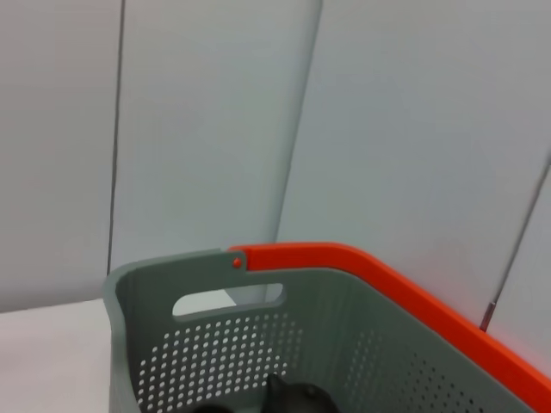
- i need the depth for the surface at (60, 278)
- 66.6 centimeters
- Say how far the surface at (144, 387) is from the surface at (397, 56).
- 39.4 centimeters
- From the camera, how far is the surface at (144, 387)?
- 46.0 centimeters
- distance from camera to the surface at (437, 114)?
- 47.4 centimeters
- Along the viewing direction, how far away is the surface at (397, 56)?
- 52.4 centimeters
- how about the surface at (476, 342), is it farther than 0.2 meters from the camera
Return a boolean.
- True
